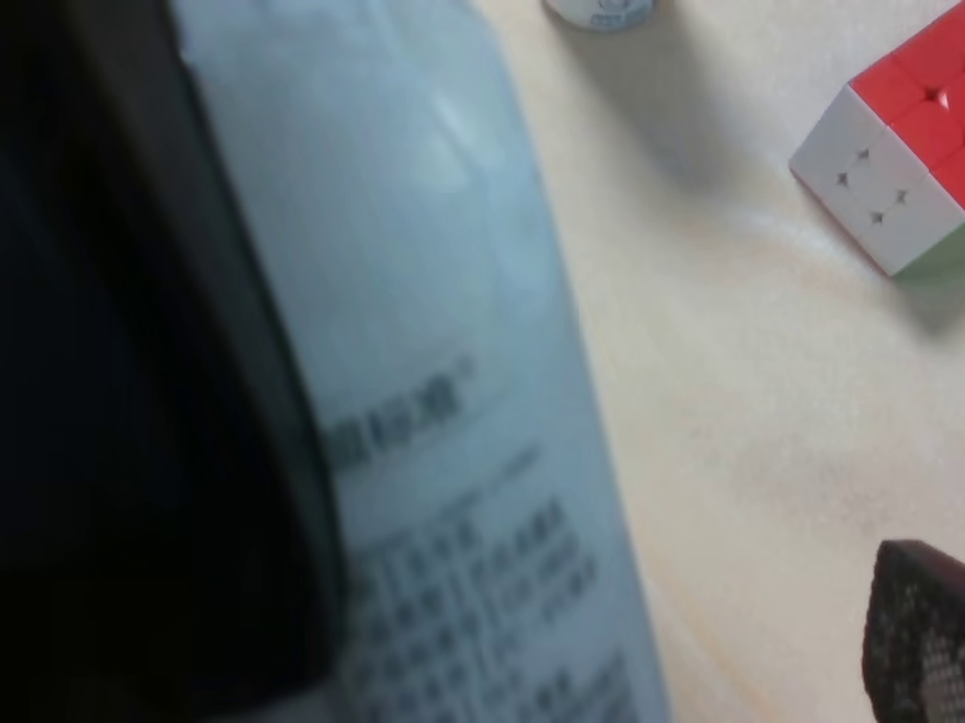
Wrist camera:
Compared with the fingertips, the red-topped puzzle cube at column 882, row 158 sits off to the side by 13 cm right.
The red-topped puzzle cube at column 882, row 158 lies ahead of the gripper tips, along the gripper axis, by 20 cm.
